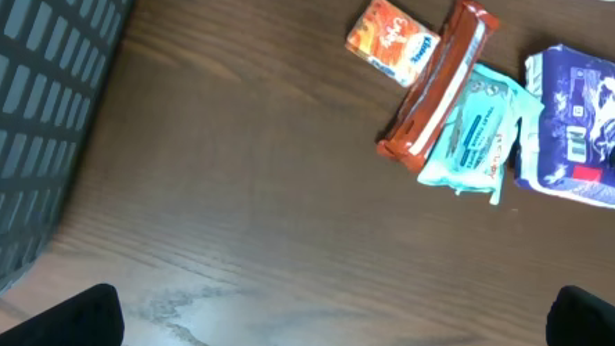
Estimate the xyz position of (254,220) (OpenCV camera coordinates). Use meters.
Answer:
(-0.048, 0.044, 0.422)

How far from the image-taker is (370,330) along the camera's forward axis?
428 mm

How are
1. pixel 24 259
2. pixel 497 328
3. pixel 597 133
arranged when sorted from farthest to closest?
pixel 497 328
pixel 597 133
pixel 24 259

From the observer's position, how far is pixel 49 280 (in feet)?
1.341

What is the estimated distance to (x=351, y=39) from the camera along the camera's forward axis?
15.91 inches

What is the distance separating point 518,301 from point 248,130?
12.32 inches

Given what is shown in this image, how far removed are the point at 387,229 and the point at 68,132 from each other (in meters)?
0.282

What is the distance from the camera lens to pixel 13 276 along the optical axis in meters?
0.333

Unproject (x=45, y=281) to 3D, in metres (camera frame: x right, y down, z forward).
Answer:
(-0.229, 0.094, 0.409)

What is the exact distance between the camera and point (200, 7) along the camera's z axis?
422mm

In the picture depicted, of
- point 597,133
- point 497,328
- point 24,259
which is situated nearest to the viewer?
point 24,259

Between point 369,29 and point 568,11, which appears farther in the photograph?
point 568,11

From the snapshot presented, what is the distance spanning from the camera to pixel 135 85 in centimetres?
41.6

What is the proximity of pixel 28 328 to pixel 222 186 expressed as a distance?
34.6cm

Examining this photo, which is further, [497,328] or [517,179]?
[497,328]

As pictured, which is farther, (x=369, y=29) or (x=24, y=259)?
(x=369, y=29)

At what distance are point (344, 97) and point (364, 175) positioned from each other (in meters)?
0.077

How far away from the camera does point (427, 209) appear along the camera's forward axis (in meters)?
0.435

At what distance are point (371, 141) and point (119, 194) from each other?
236 mm

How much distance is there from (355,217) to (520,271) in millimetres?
176

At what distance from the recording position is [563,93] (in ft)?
1.269

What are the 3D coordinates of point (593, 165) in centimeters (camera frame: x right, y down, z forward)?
(25.5, -0.7, 38.5)

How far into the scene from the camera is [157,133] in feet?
1.369
